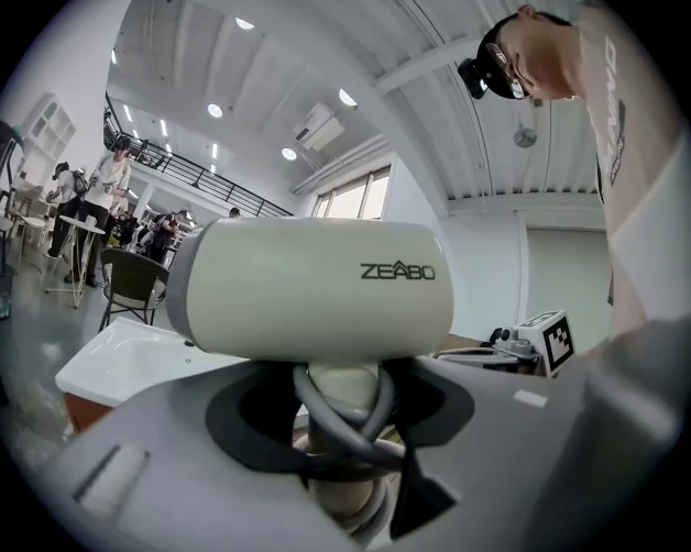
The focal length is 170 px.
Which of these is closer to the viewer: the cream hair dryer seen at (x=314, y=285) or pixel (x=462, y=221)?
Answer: The cream hair dryer seen at (x=314, y=285).
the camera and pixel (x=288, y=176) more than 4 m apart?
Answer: Yep.
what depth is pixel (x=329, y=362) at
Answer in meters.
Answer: 0.08 m.
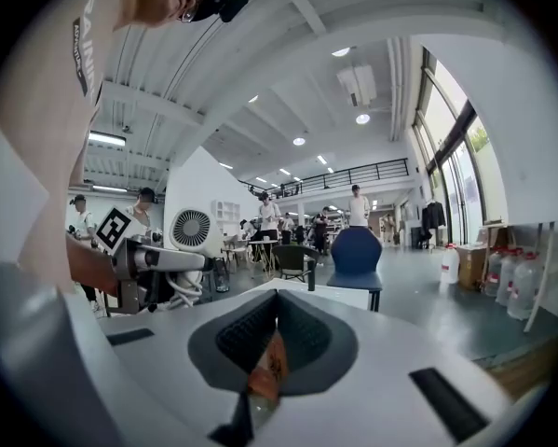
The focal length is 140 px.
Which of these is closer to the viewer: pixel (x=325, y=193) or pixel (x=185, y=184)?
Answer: Pixel (x=185, y=184).
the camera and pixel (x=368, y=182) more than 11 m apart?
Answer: Nope.
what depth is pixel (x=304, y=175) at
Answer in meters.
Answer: 7.69 m.
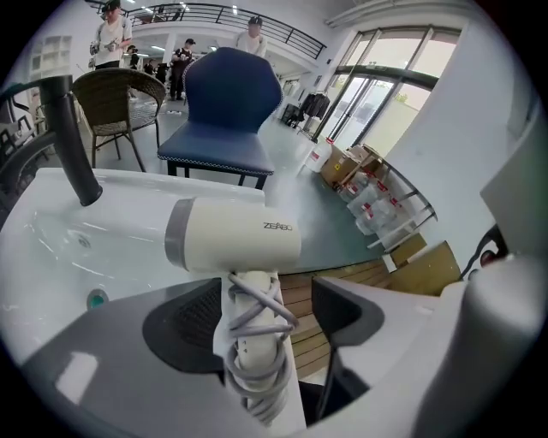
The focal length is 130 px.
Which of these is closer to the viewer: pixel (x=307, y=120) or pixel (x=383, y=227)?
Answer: Pixel (x=383, y=227).
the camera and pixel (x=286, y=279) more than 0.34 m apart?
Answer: Yep.
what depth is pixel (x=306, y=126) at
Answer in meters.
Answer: 3.85 m.
